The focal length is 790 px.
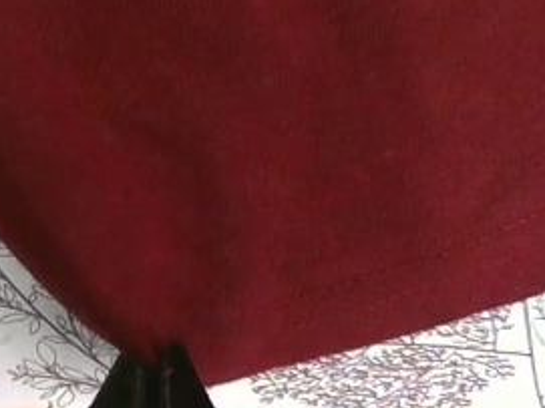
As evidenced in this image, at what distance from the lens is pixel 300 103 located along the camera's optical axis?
4.83 inches

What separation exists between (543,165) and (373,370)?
0.055 metres

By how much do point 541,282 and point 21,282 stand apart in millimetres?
98

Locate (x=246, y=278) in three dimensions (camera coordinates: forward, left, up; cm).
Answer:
(14.0, 0.5, -1.3)

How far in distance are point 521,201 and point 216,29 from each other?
6.5 centimetres

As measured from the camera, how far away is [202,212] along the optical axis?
131mm

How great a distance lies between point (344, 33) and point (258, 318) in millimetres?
56

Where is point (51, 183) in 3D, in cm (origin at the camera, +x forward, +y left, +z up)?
(12.0, 3.4, 0.3)

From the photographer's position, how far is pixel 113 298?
136 millimetres

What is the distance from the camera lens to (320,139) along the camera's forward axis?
0.127 meters

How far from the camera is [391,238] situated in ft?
0.469

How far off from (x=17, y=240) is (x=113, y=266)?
0.66 inches

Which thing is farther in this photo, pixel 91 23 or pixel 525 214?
pixel 525 214

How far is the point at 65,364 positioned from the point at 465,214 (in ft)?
0.259

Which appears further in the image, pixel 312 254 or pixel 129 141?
pixel 312 254

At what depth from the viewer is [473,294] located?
0.156 meters

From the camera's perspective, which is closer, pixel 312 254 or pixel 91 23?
pixel 91 23

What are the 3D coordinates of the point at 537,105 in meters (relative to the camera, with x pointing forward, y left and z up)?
(0.133, -0.041, 0.015)

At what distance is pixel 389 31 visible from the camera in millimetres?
118

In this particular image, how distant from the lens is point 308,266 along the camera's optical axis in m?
0.143

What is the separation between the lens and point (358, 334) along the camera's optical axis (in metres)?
0.157
